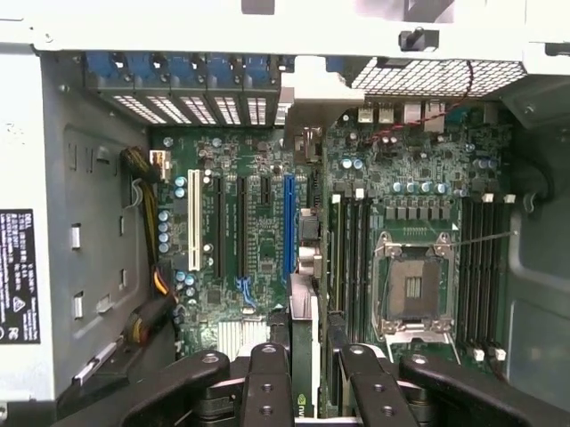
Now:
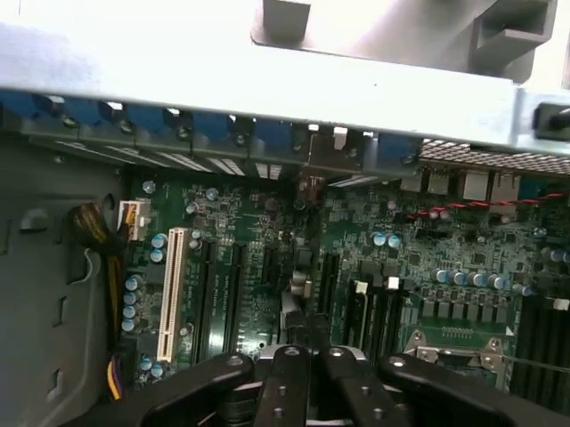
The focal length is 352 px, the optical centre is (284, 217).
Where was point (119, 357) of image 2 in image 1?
[161, 267]
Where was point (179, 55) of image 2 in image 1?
[202, 22]
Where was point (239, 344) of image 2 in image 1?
[249, 256]
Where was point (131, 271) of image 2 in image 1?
[161, 208]
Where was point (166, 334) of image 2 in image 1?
[193, 249]
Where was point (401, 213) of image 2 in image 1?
[361, 141]
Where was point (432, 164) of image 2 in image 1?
[378, 99]
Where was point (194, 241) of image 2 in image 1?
[207, 177]
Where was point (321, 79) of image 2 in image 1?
[279, 28]
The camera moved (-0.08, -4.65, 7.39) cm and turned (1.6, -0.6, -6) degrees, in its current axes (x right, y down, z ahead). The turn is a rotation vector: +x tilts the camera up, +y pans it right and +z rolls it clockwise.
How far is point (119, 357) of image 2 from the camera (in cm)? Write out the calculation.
Match in image 1: (161, 267)
Lens distortion: small
Corrected for the turn = (161, 267) rotated by (-1.6, 0.6, 6) degrees = (160, 264)
Shift in y = 264 - 357 = -93 px
Pixels from centre = 264 - 217 = 47 px
Depth = (focal length · move down - pixels from centre · move ahead) / shift = (352 · (-4.65) - 47 · 7.39) / (-93) = (-1636.8 - 347.33) / (-93) = -1984.13 / (-93) = 21.3 cm
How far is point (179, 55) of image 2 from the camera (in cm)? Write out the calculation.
Match in image 1: (202, 22)
Lens distortion: small
Corrected for the turn = (202, 22) rotated by (-1.6, 0.6, 6) degrees = (227, 28)
Shift in x = 227 - 179 = 48 px
Pixels from centre = 227 - 284 = -57 px
Depth = (focal length · move right - pixels from centre · move ahead) / shift = (352 · (-0.08) - (-57) · 7.39) / 48 = (-28.16 - (-421.23)) / 48 = 393.07 / 48 = 8.2 cm
